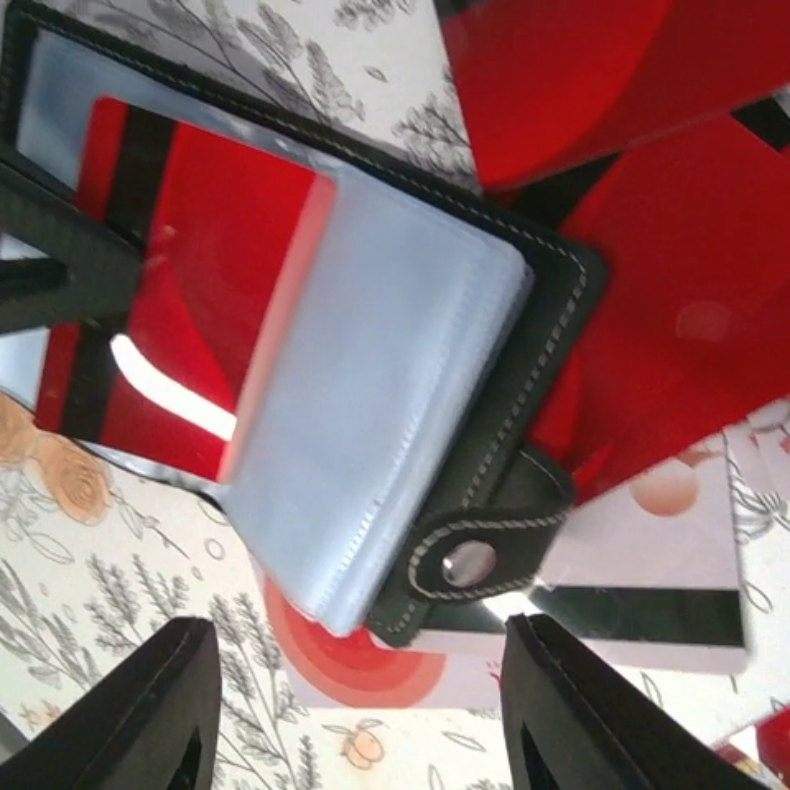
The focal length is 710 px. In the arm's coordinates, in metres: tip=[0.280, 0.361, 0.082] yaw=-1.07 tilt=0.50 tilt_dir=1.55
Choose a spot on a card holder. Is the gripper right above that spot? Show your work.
Card holder: at (494, 506)
Going straight down, the gripper lands at: (484, 525)
Gap right in the picture ≈ 0.000 m
Gap up in the picture ≈ 0.002 m
Picture right, in the arm's axes = (cos(yaw), sin(yaw)) = (cos(-1.07), sin(-1.07)) = (0.480, -0.877)
Picture up, in the arm's axes = (-sin(yaw), cos(yaw)) = (0.877, 0.480)
Move = gap right · picture right + gap up · picture up = 0.000 · (0.480, -0.877) + 0.002 · (0.877, 0.480) = (0.002, 0.001) m
Goal = tip + move = (0.280, 0.361) + (0.002, 0.001) = (0.282, 0.362) m
Length of the move = √(0.002² + 0.001²) = 0.002 m
Lined up (within 0.02 m)? 0.002 < 0.02, so yes
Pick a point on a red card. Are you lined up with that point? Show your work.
Red card: at (223, 206)
Going straight down, the gripper lands at: (484, 525)
Gap right in the picture ≈ -0.063 m
Gap up in the picture ≈ 0.064 m
Picture right, in the arm's axes = (cos(yaw), sin(yaw)) = (cos(-1.07), sin(-1.07)) = (0.480, -0.877)
Picture up, in the arm's axes = (-sin(yaw), cos(yaw)) = (0.877, 0.480)
Move = gap right · picture right + gap up · picture up = -0.063 · (0.480, -0.877) + 0.064 · (0.877, 0.480) = (0.026, 0.086) m
Goal = tip + move = (0.280, 0.361) + (0.026, 0.086) = (0.306, 0.447) m
Length of the move = √(0.026² + 0.086²) = 0.090 m
Lined up (within 0.02 m)? 0.090 ≥ 0.02, so no
